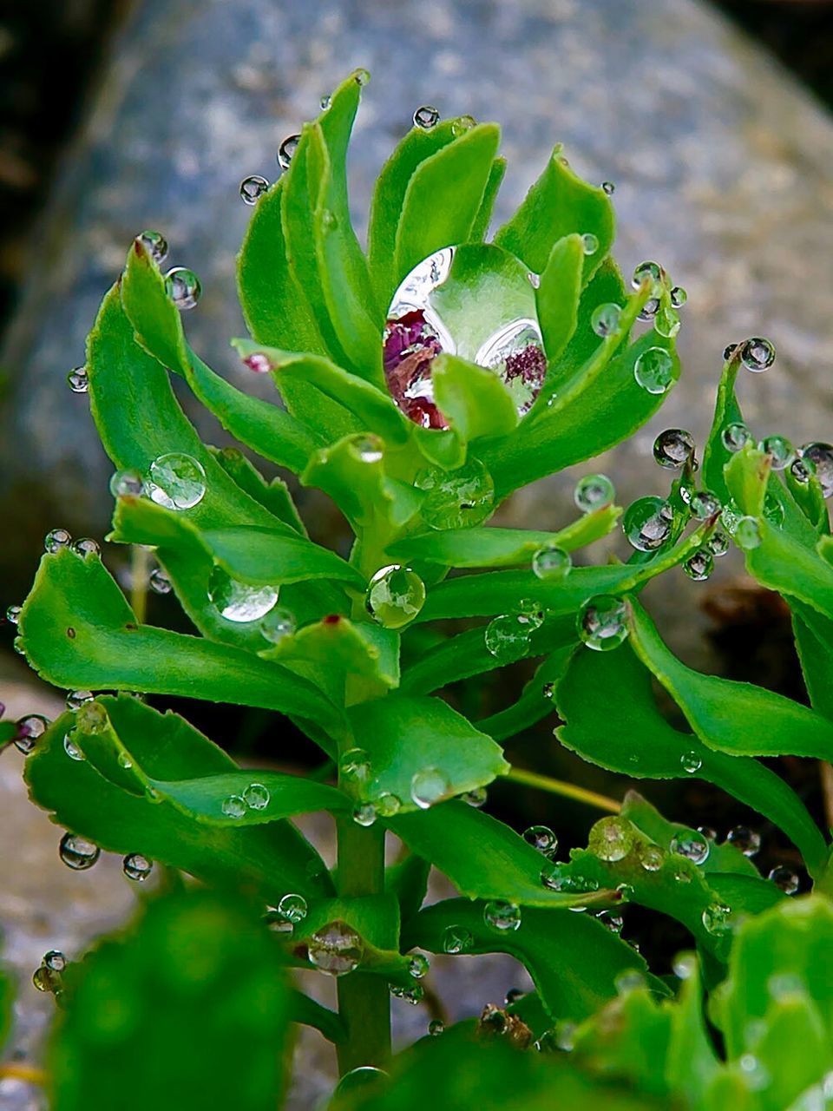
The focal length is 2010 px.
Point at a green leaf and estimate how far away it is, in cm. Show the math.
Location: (143, 649)
Endpoints: (23, 607), (341, 725)
Span in the image = √((341 - 23)² + (725 - 607)²) = 339 px
True span ≈ 2.1 cm
Distance from the camera = focal length · true span / span in the image = 2010 · 2.1 / 339 = 12.5 cm
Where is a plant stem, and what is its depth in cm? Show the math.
Location: (364, 986)
Endpoints: (359, 825), (365, 1063)
Span in the image = √((365 - 359)² + (1063 - 825)²) = 238 px
True span ≈ 1.5 cm
Distance from the camera = focal length · true span / span in the image = 2010 · 1.5 / 238 = 12.7 cm
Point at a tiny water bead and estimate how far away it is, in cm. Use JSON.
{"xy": [239, 598], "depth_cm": 12.3}
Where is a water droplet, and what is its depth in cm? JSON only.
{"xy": [456, 496], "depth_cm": 12.3}
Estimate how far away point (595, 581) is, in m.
0.121
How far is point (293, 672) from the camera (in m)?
0.126
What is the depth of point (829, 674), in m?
0.130
